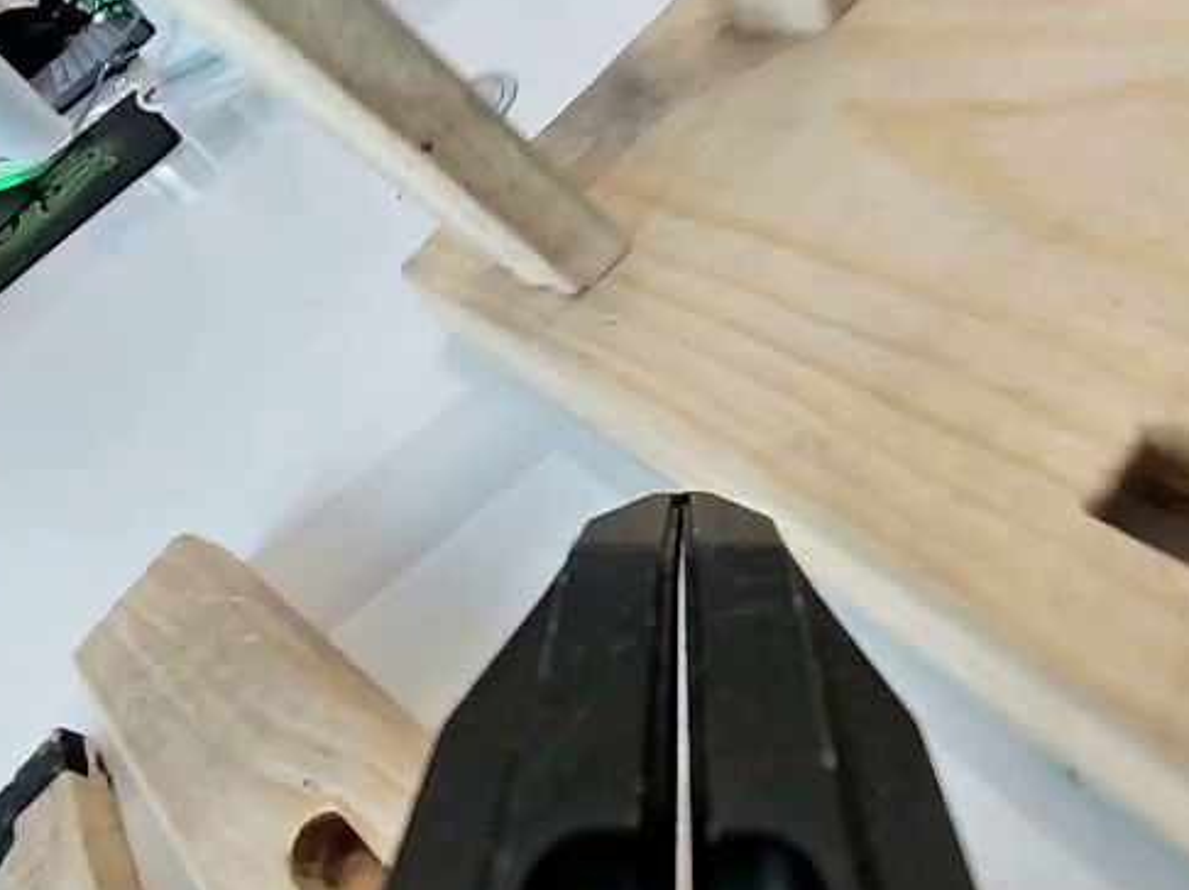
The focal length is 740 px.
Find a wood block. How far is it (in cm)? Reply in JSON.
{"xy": [272, 759], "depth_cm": 12.6}
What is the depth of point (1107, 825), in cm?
9.2
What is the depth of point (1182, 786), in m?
0.079
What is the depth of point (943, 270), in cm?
12.6
